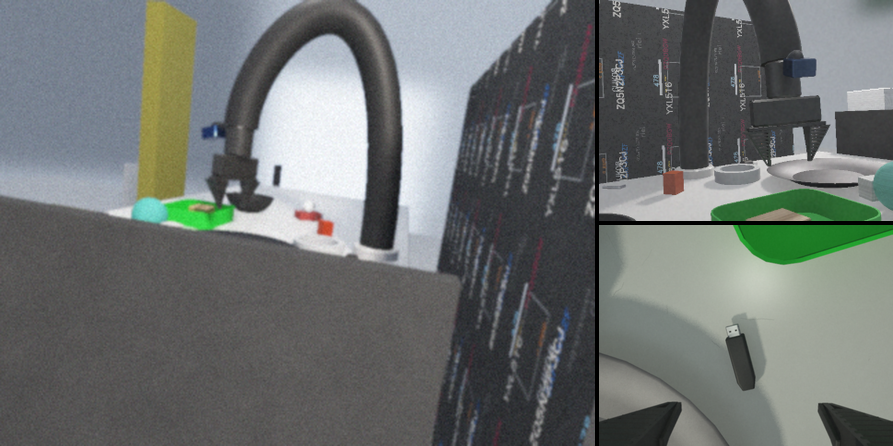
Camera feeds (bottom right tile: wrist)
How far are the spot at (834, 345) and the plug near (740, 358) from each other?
5.9 cm
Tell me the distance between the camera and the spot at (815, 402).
19.8 cm
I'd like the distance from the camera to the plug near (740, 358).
18.5 cm
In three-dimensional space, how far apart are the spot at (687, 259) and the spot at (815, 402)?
12.0 cm
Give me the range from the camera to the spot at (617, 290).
18.8 cm
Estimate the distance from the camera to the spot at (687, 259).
18.1 cm
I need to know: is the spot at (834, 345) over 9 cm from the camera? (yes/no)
yes
